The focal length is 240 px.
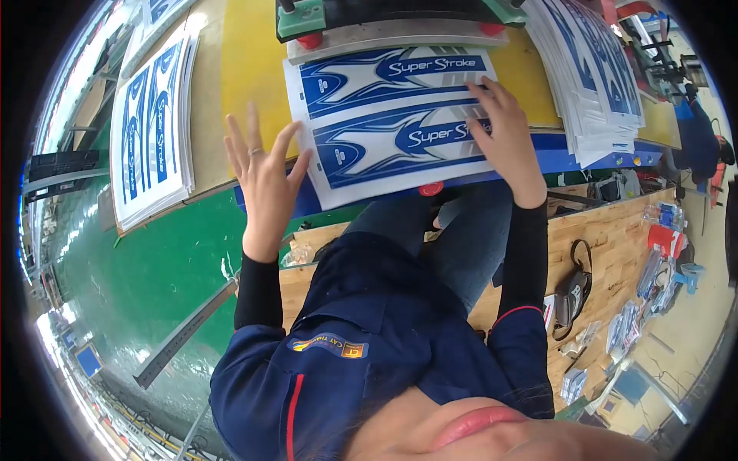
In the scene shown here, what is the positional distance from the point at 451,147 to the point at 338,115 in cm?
16.0

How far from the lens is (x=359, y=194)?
33.3cm

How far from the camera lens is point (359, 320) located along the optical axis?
0.250 metres

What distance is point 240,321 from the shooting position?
29.9 cm

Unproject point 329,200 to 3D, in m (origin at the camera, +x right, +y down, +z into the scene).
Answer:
(-0.079, -0.049, 0.335)

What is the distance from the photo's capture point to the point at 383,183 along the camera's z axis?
33.0cm

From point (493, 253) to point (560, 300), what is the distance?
466 millimetres

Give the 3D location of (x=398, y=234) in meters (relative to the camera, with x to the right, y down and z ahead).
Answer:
(0.030, 0.001, 0.493)

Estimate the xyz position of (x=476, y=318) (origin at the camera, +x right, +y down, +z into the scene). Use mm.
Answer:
(290, 264, 666)

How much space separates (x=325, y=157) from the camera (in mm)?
296

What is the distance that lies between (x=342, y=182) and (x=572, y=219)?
2.500 ft

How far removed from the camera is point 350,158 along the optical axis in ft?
0.985

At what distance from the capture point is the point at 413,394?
0.580ft

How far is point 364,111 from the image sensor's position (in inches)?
11.02

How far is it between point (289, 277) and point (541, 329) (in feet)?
1.992

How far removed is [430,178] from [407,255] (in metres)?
0.216

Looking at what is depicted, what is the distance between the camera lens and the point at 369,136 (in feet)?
0.949
